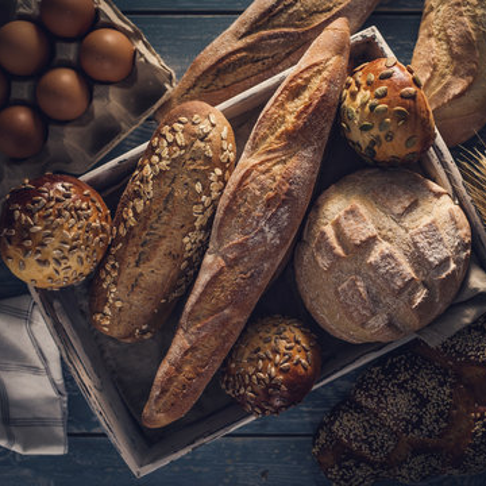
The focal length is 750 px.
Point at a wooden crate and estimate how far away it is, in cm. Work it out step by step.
Pixel: (213, 408)
Endpoints: (88, 400), (452, 161)
Apparent size = √((452 − 88)² + (400 − 161)²) = 435 px
True size ≈ 38.0 cm
Distance = focal length × true size / apparent size = 750 × 38.0 / 435 = 65.5 cm
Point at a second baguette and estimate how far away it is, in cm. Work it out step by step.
Pixel: (255, 224)
Endpoints: (154, 427), (344, 22)
Apparent size = √((344 − 154)² + (427 − 22)²) = 447 px
True size ≈ 36.1 cm
Distance = focal length × true size / apparent size = 750 × 36.1 / 447 = 60.6 cm
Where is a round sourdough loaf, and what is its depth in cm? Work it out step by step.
Pixel: (381, 255)
Endpoints: (317, 321), (444, 191)
Apparent size = √((444 − 317)² + (321 − 191)²) = 182 px
True size ≈ 14.8 cm
Distance = focal length × true size / apparent size = 750 × 14.8 / 182 = 61.0 cm
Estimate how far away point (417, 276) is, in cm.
60.3
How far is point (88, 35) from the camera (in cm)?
63.0
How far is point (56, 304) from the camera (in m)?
0.63
